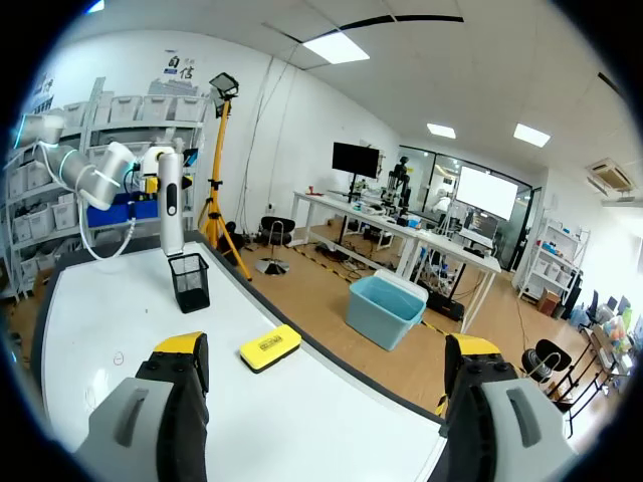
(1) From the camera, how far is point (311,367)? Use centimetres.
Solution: 32.4 centimetres
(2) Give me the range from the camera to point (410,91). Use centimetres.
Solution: 248.5 centimetres
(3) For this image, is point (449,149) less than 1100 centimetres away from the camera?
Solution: Yes
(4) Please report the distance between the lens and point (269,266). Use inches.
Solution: 84.5 inches
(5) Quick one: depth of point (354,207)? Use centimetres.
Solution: 222.0 centimetres
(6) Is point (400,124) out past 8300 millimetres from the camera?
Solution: No
